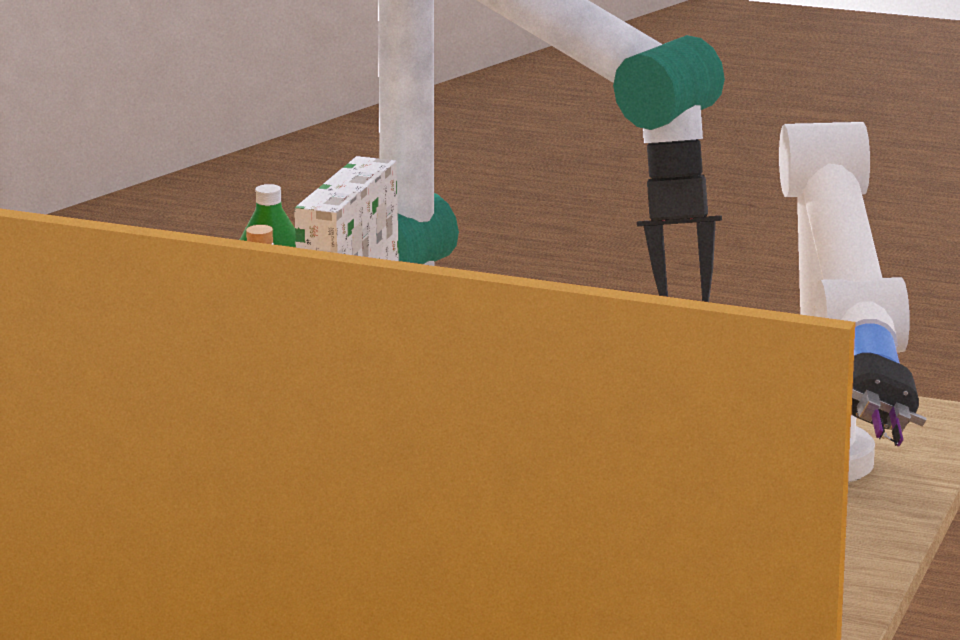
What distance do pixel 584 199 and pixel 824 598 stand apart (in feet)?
12.224

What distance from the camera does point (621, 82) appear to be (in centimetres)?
333.0

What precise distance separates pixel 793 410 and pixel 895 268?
133.46 inches

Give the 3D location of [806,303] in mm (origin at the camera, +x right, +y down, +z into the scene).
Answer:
(383, -19, 3291)

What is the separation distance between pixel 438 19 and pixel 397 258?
12.250ft

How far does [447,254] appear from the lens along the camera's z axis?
365.4 centimetres

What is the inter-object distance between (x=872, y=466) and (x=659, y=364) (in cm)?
75.3

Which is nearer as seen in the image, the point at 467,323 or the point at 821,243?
the point at 467,323

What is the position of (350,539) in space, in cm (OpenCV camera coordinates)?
(-13.2, 22.4, 285.7)

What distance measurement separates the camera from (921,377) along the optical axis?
5.421 metres

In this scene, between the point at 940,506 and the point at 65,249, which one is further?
the point at 940,506

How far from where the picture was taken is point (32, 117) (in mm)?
6209

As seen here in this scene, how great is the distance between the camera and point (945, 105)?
697.3 cm

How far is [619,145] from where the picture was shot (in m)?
6.714

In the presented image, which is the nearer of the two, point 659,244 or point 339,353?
point 339,353

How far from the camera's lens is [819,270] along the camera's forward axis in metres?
3.278

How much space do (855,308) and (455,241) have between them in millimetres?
672

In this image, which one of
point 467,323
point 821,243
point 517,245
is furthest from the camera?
point 517,245

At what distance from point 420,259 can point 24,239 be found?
826 mm

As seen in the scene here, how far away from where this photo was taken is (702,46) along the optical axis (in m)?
3.346

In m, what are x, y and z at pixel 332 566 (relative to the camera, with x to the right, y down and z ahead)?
(-0.151, 0.253, 2.877)

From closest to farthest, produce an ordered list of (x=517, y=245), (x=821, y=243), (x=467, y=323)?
(x=467, y=323) < (x=821, y=243) < (x=517, y=245)

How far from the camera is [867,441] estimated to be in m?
3.334
